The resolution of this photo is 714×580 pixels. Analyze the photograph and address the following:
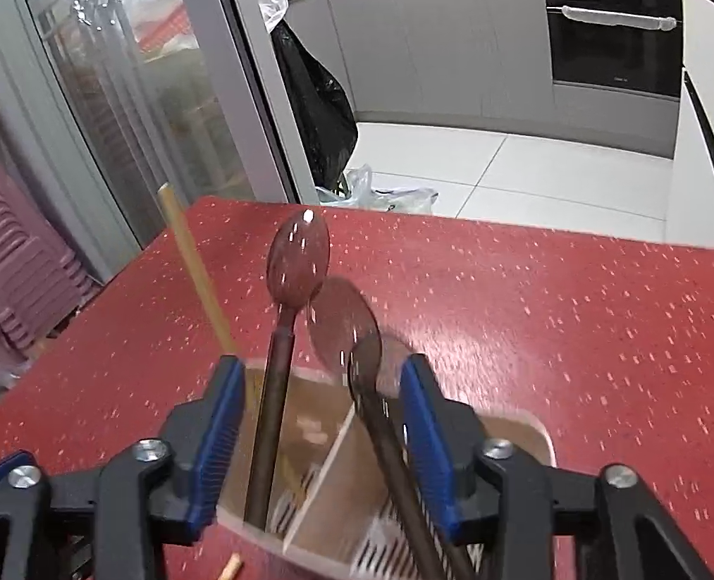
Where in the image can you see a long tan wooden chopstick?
(194, 270)

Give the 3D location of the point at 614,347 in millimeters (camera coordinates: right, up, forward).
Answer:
(210, -49, 307)

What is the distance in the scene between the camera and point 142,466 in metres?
0.070

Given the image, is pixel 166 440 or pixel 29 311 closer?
pixel 166 440

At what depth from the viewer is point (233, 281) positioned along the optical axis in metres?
0.476

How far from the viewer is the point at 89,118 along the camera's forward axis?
0.833 m

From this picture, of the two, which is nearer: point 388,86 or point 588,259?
point 588,259

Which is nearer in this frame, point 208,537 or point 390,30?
point 208,537

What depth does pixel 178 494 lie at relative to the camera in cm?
7.0

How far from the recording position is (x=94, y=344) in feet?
1.444

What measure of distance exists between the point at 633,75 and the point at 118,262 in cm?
190.0

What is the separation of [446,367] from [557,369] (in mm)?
90

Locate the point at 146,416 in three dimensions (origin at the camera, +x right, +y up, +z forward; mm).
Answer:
(-189, -119, 352)

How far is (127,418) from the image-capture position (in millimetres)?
352

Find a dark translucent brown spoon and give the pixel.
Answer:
[286, 333]

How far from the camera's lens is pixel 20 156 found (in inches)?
42.11

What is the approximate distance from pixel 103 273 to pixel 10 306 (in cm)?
36.9

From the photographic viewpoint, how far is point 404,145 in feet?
6.136

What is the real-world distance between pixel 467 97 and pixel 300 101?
3.922ft
